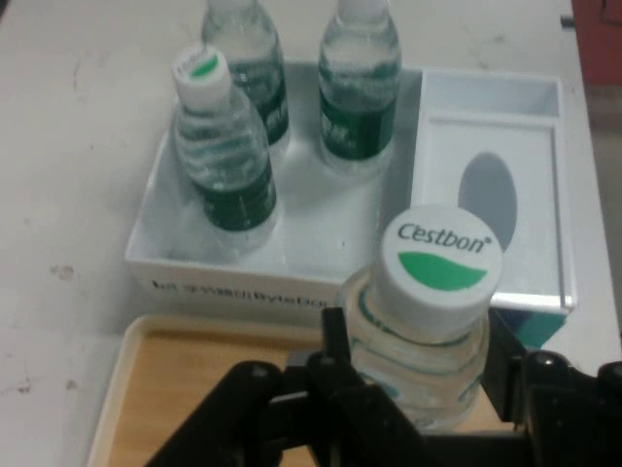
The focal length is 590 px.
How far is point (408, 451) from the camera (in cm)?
9.4
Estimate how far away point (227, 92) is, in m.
0.350
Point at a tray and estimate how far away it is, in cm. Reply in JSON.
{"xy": [173, 357], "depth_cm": 44.6}
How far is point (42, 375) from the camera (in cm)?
44.8
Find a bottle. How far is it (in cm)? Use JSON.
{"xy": [360, 49], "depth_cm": 39.6}
